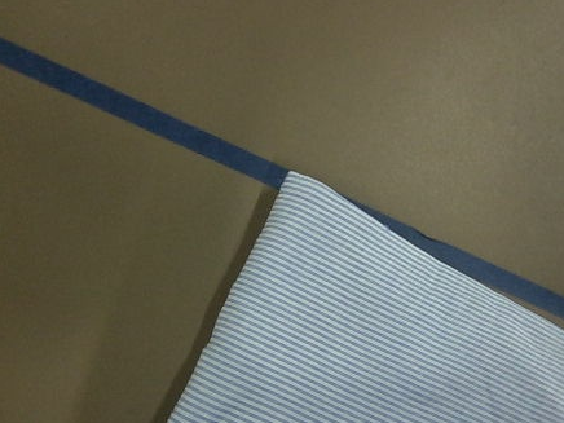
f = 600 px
Can you tell how far pixel (421,289) is from the camera, in m? 0.253 metres
Depth comparison between pixel (285,387) and pixel (412,53): which is farther? pixel (412,53)
what is distance of pixel (358,335) to the camera
[m] 0.238 metres
Tell me how far into the scene pixel (233,223) sits, measured from the camera. [m] 0.246 metres
